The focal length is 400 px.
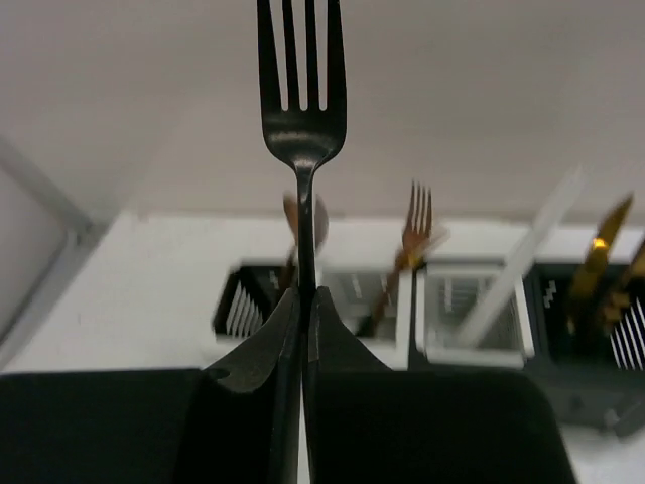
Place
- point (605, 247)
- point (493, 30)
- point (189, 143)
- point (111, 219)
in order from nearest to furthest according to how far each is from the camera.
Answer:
point (605, 247) → point (493, 30) → point (189, 143) → point (111, 219)

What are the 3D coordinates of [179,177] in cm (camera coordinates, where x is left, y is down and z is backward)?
(21.9, -10.1, -60.2)

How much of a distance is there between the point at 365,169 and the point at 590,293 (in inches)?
11.36

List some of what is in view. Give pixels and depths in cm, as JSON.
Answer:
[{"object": "white stick", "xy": [526, 264], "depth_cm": 32.0}, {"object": "copper fork", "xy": [416, 224], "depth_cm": 34.5}, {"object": "dark fork", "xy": [304, 131], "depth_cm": 12.7}]

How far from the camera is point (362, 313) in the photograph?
1.421 feet

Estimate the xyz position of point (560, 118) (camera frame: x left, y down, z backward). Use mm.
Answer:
(-242, -129, -403)

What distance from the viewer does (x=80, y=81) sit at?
491 mm

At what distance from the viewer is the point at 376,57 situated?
0.39 m

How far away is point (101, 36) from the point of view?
43.5cm

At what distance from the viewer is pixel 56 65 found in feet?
1.57

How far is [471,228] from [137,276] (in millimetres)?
500

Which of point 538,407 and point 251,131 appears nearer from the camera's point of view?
point 538,407

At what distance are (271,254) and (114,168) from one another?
0.939 ft

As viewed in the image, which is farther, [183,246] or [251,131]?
[183,246]

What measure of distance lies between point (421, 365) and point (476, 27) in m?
0.30

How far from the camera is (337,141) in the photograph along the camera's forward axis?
0.13 m

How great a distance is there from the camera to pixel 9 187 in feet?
2.15

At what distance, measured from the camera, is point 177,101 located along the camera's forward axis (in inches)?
19.10
